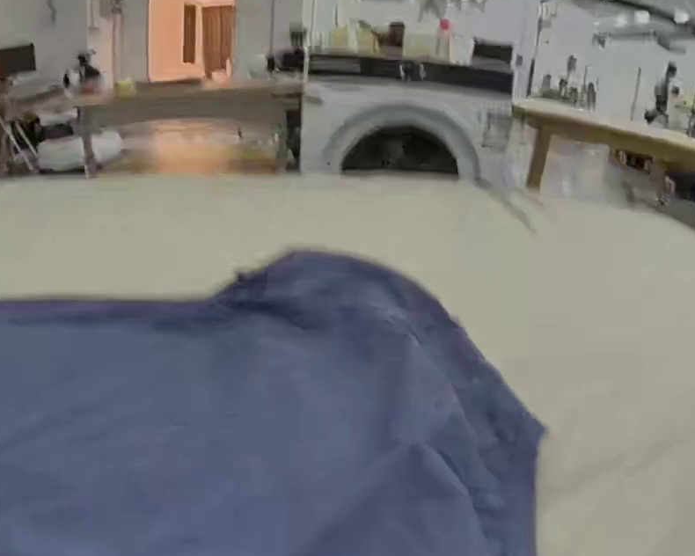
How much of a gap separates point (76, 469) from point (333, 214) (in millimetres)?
552

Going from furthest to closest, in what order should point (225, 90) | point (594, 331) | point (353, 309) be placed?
point (225, 90), point (594, 331), point (353, 309)

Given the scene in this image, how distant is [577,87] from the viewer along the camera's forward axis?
7099 mm

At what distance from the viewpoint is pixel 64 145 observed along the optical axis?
3.490 meters

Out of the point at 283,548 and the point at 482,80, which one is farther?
the point at 482,80

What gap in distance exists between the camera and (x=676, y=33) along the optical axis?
6.277 metres

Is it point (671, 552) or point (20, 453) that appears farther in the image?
point (20, 453)

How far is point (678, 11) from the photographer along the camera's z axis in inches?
240.50

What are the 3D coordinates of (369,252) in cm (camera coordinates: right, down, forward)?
(2.6, -3.2, 62.0)

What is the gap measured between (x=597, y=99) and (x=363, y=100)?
23.750ft

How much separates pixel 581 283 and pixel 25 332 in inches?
24.08

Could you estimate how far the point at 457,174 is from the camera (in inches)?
57.46

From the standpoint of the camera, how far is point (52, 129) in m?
3.535

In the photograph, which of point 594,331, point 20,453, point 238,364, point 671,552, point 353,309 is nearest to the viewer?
point 671,552

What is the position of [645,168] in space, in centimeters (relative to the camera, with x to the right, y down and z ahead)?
(363.8, -153.1, 549.8)

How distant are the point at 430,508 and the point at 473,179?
131.8 cm

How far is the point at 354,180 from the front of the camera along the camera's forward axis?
977mm

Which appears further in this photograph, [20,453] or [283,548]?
[20,453]

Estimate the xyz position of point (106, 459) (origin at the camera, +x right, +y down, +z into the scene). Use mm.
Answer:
(-156, 108, 280)

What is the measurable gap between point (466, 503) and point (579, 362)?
0.220 metres

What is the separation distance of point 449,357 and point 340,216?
1.339ft

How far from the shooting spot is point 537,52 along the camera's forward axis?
7.105 m

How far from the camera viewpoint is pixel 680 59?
18.967ft
